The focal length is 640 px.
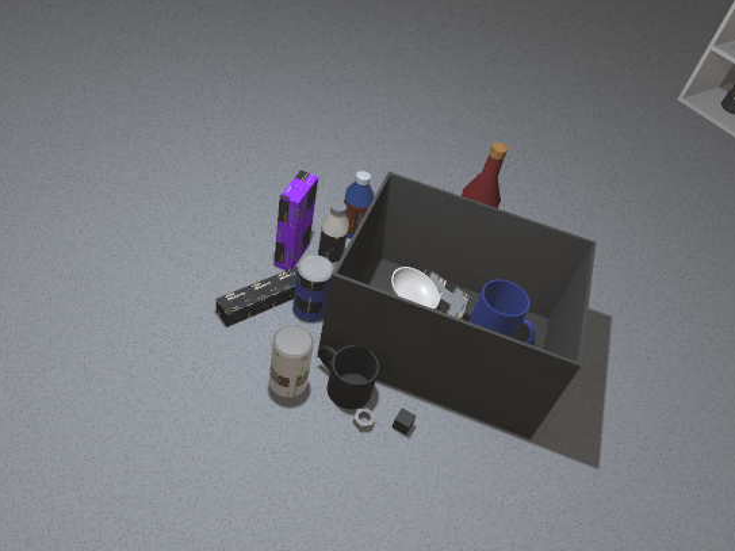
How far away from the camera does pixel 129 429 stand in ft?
3.306

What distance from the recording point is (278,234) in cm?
123.3

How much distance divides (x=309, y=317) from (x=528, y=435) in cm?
44.2

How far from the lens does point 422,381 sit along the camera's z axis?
3.634 feet

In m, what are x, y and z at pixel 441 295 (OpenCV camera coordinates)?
(0.139, 0.038, 1.204)

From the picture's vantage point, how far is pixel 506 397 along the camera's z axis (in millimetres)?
1063

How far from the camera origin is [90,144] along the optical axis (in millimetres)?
1465

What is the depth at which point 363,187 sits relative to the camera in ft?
4.283

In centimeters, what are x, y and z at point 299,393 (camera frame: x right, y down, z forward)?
(-11.6, 20.1, 109.5)

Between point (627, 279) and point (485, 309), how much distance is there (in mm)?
463

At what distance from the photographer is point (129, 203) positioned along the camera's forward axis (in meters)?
1.353

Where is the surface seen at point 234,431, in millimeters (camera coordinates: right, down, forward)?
(-215, 252, 1036)

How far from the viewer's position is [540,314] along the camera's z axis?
4.325ft

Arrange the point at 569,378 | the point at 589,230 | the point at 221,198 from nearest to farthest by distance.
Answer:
the point at 569,378 → the point at 221,198 → the point at 589,230

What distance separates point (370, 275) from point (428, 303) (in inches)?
7.78

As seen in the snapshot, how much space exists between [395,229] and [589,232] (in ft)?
1.748

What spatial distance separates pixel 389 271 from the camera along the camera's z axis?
1.337 metres

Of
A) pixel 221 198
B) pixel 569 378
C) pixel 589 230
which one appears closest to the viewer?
pixel 569 378

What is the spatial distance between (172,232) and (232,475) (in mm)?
553

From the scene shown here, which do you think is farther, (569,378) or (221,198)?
(221,198)

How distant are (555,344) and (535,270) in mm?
159

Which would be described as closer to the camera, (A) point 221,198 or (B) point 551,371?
(B) point 551,371
